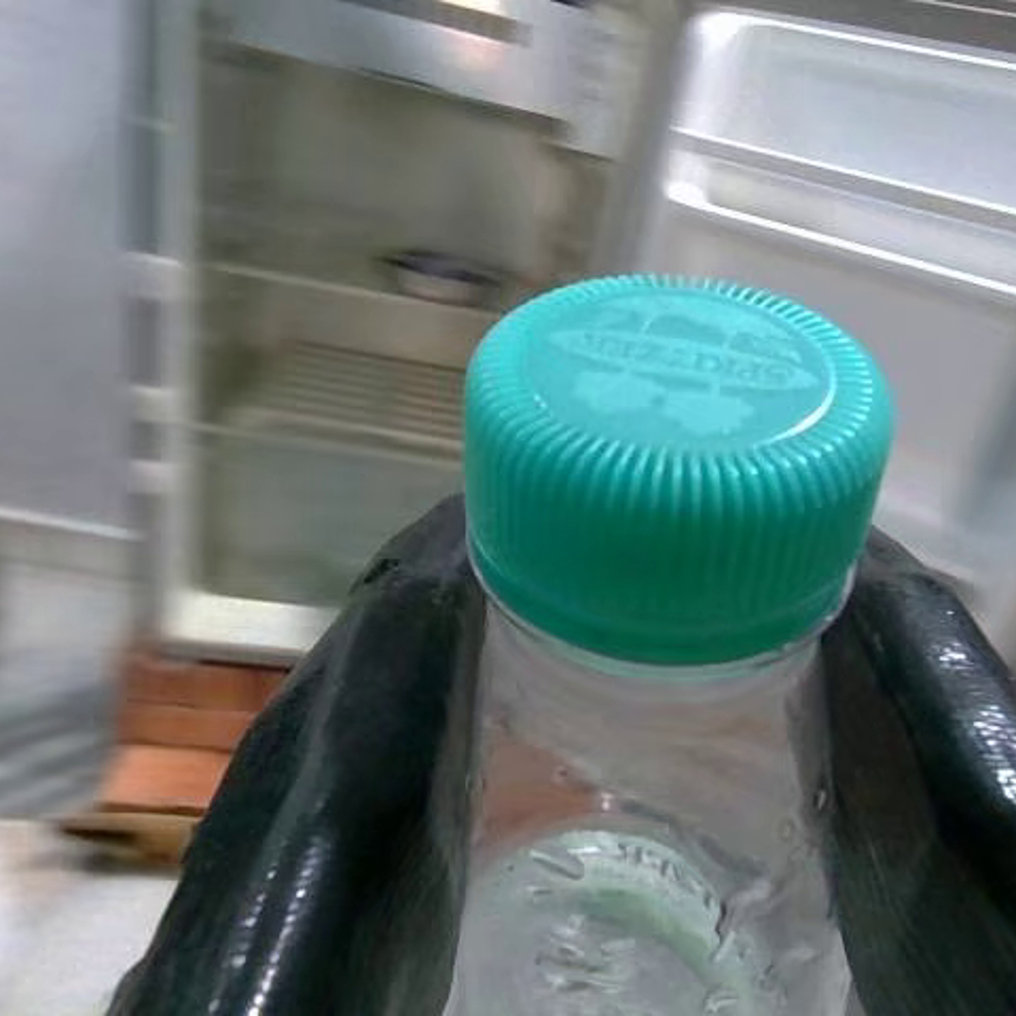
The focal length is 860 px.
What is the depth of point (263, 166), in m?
1.017
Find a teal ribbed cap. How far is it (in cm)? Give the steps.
Position in the image: (678, 439)
Edge pixels: (466, 470), (881, 470)
Size in the image = 881 − 466 = 415 px
Actual size ≈ 3.1 cm
Depth = focal length × actual size / size in the image = 860 × 3.1 / 415 = 6.4 cm
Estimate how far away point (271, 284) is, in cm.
88.6
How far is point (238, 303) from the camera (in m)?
1.008
